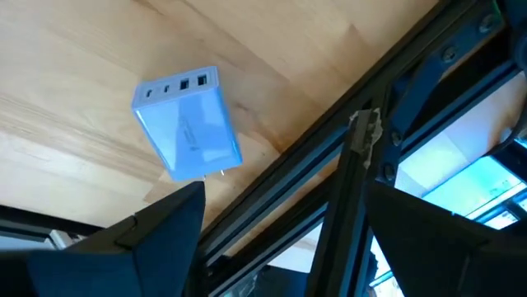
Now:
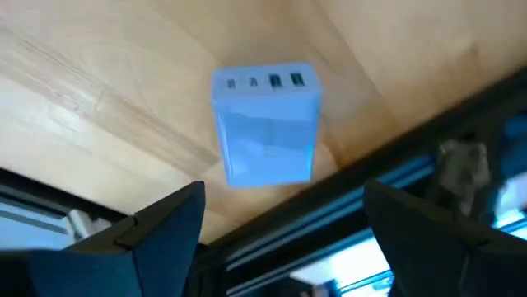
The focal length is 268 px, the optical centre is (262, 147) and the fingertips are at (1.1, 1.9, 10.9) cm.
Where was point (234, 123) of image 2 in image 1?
[157, 126]
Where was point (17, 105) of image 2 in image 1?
out of view
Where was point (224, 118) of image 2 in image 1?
[146, 123]
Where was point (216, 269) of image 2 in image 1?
[196, 266]
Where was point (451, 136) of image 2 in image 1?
[357, 107]
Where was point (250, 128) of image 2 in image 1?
[172, 128]
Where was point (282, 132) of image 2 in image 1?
[201, 126]
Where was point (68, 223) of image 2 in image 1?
[50, 243]
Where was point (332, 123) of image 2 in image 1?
[258, 114]
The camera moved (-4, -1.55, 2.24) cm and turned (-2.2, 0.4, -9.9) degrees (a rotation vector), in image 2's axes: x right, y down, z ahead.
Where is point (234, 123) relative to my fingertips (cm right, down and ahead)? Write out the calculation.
Match in image 1: (157, 126)
Lens distortion: small
With the camera's turn undone = (157, 126) rotated by (2.2, -0.4, 9.9) degrees = (160, 98)
Parallax in x = 160 - 234 = -74 px
Pixels from centre = 160 - 262 = -102 px
Depth = (focal length * move right - pixels from centre * move ahead) / parallax = (268 * (-4) - (-102) * 2.24) / (-74) = (-1072 - (-228.48)) / (-74) = -843.52 / (-74) = 11.4 cm
Right of the camera = (x - centre x) * depth / focal length = (234 - 262) * 11.4 / 268 = -1.2 cm
Down from the camera = (y - centre y) * depth / focal length = (123 - 147) * 11.4 / 268 = -1.0 cm
Offset = (right, down, depth) - fingertips = (-1.2, -1.0, 11.4) - (1.1, 1.9, 10.9) = (-2.3, -2.9, 0.5) cm
Is that point where the fingertips would close? no
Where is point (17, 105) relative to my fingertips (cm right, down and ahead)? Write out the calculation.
Match in image 1: out of view, so can't triangulate
Depth by eye ≈ 12.8 cm
Right of the camera = (x - centre x) * depth / focal length = (17 - 262) * 12.8 / 268 = -11.7 cm
Down from the camera = (y - centre y) * depth / focal length = (105 - 147) * 12.8 / 268 = -2.0 cm
Offset = (right, down, depth) - fingertips = (-11.7, -2.0, 12.8) - (1.1, 1.9, 10.9) = (-12.8, -3.9, 1.9) cm
Is that point where the fingertips would close? no
